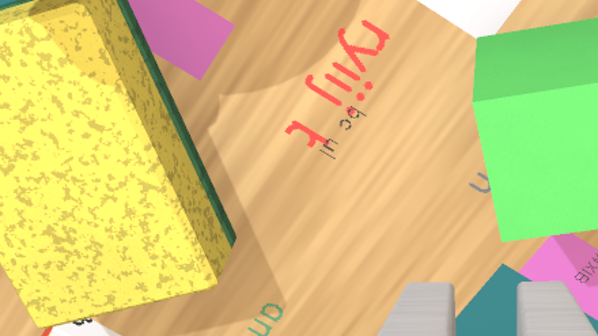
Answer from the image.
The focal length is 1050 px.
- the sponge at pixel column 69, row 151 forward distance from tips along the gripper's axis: 181 mm
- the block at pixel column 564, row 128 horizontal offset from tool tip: 24 mm right
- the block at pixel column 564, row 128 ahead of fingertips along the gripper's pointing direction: 161 mm
